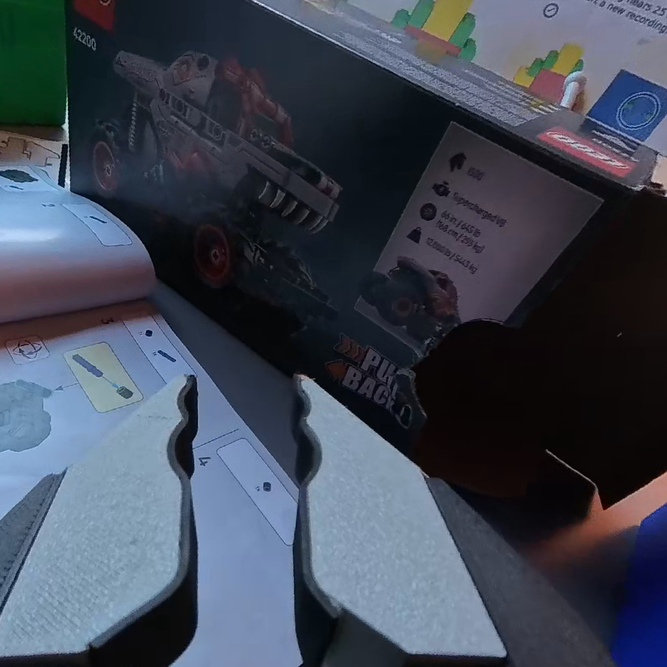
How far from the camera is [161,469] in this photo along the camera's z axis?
8.7 centimetres

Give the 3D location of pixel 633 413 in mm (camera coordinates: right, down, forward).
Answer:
(138, 43, 254)

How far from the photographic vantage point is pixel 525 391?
0.26 meters

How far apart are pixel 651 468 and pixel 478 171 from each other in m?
0.17

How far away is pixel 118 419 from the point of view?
0.646ft

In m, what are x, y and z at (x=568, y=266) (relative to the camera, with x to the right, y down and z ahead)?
(0.074, -0.018, 0.181)

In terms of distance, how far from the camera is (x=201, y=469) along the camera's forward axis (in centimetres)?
19.4

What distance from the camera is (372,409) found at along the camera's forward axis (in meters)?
0.24

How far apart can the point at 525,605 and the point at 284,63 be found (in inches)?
7.93

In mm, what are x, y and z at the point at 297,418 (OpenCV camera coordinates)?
(-10, 23, 125)

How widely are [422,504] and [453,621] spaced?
2.4cm

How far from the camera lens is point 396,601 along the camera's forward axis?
0.220 ft

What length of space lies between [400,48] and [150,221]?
0.14 meters

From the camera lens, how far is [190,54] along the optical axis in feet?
0.74

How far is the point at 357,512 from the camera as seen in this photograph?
8.3 cm

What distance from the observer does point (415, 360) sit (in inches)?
8.61
